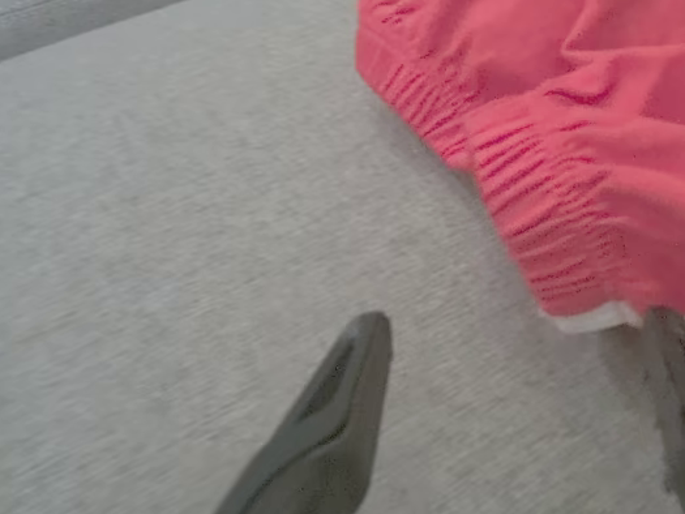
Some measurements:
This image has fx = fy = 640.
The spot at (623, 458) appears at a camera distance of 4.9 in.
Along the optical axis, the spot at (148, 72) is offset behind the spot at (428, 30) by 3.9 in.
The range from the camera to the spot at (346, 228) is 7.2 in.
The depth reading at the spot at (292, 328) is 6.5 in.
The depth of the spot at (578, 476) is 4.9 in.
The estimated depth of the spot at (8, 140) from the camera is 10.3 in.
